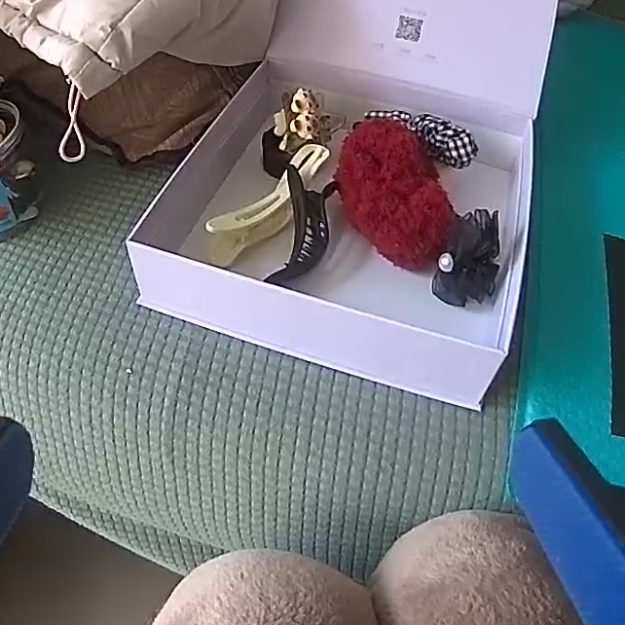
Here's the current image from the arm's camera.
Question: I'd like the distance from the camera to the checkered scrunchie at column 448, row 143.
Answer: 40.7 centimetres from the camera.

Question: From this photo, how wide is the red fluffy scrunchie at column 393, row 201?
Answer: I'd estimate 6.6 centimetres.

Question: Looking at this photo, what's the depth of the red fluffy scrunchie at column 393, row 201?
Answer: That's 37.6 centimetres.

